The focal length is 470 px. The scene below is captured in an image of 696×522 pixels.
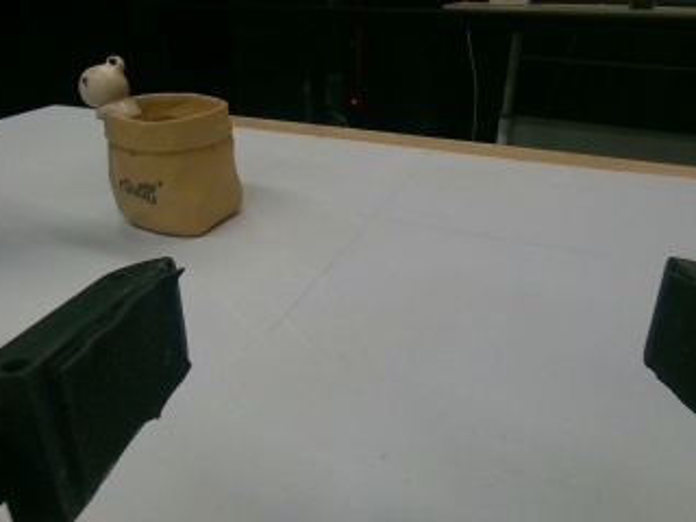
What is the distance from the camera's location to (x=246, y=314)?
244mm

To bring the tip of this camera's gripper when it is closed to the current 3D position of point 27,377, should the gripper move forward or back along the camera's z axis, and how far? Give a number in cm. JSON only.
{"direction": "back", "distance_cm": 5.6}

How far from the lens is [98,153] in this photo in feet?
1.546

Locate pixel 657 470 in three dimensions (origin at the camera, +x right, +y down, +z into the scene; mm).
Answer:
(107, 73, 157)

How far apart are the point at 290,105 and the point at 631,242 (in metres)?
1.527

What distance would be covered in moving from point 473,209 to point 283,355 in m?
0.185

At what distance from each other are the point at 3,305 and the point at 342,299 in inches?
7.09

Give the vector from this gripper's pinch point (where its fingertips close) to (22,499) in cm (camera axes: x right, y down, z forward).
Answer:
(-5.5, 2.3, -5.1)

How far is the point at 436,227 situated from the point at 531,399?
0.151 meters

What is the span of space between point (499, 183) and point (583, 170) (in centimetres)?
8.1

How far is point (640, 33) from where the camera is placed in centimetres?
91.7

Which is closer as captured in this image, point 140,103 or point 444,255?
point 444,255

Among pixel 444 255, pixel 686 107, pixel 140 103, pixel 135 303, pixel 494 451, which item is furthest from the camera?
pixel 686 107

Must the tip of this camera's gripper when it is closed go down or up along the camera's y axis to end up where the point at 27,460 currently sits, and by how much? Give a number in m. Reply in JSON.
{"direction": "down", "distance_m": 0.017}

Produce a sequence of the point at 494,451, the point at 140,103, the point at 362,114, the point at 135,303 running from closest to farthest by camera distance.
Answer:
1. the point at 135,303
2. the point at 494,451
3. the point at 140,103
4. the point at 362,114

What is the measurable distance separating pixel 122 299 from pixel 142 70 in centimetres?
161.1

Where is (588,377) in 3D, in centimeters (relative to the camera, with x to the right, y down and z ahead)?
(10.2, 5.0, 19.5)

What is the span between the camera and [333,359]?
21.2 centimetres

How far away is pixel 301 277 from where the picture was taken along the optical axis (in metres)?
0.270

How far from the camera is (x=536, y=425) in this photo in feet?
0.579

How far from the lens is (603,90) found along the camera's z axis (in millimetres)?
1468

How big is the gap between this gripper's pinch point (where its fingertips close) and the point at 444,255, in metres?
0.178

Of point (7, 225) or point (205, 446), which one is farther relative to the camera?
point (7, 225)

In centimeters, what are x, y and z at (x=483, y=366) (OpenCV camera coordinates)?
(6.0, 4.6, 20.3)

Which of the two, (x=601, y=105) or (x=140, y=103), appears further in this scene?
(x=601, y=105)

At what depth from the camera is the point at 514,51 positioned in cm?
148.4

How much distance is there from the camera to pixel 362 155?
1.449 feet
